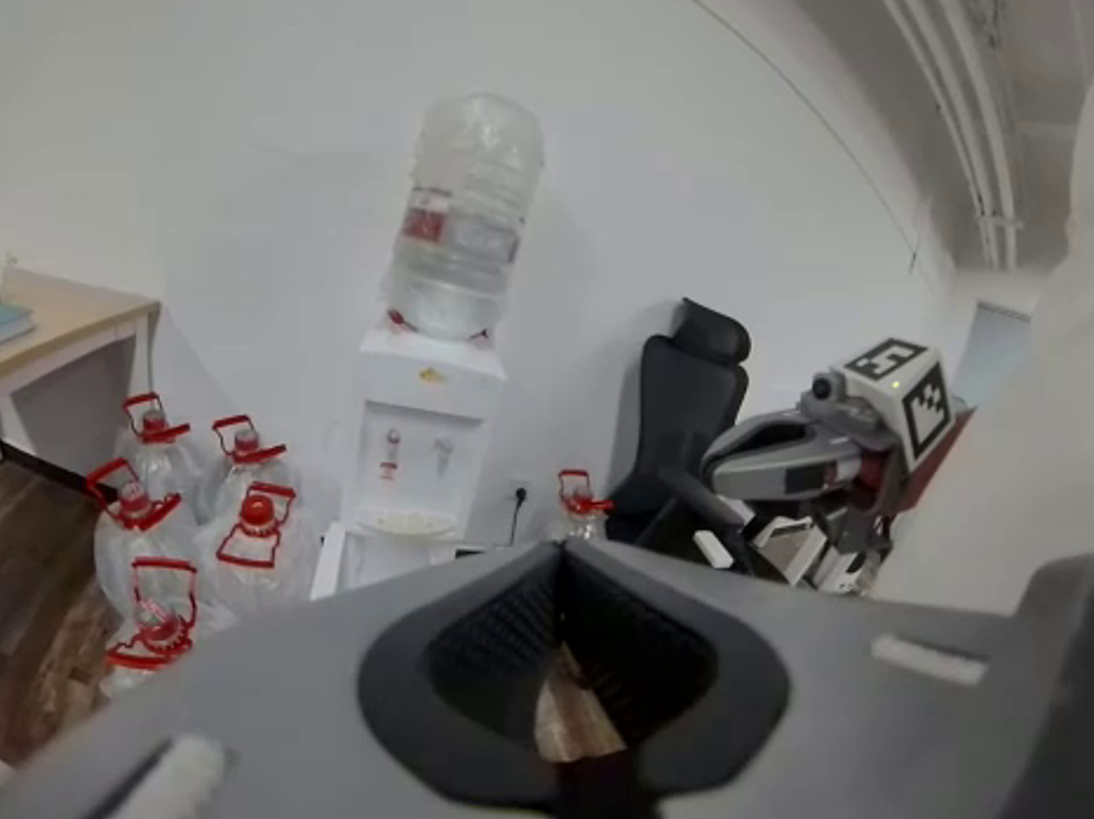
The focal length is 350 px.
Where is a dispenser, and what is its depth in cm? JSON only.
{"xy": [419, 461], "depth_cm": 74.7}
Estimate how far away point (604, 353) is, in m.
1.116
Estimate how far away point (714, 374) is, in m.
1.173
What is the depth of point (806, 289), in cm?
132.4
